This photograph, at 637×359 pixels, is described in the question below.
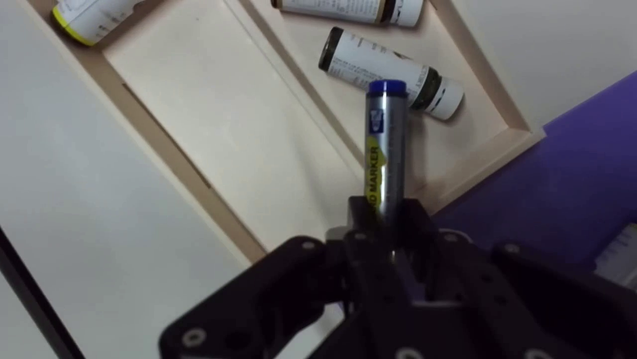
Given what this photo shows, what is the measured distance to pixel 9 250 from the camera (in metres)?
0.253

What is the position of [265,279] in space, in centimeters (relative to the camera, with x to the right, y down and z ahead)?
(-1.5, 2.7, 10.2)

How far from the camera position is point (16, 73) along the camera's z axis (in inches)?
8.80

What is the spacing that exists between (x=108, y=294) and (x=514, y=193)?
0.282 m

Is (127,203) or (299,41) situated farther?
(127,203)

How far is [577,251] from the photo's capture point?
235mm

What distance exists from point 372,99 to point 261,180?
0.096 metres

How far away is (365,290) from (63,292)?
26.1 centimetres

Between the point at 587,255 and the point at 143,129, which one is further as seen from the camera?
the point at 587,255

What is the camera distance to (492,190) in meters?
0.228

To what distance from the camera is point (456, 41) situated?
20.5 centimetres

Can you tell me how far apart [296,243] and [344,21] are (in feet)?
0.460

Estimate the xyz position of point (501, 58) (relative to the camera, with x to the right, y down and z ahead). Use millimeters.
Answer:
(104, -71, 210)

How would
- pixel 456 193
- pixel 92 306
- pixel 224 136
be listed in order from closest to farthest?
pixel 456 193, pixel 224 136, pixel 92 306

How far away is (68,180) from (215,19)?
0.466ft

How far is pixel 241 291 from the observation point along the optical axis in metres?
0.097

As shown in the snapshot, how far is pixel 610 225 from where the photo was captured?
230 millimetres

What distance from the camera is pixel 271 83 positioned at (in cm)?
21.6

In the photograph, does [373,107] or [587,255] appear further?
[587,255]

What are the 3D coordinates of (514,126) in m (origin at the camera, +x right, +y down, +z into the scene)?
(0.111, -0.031, 0.209)

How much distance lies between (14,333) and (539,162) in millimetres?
383

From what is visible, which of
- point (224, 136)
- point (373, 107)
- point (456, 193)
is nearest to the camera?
point (373, 107)

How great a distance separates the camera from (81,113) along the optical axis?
0.747ft
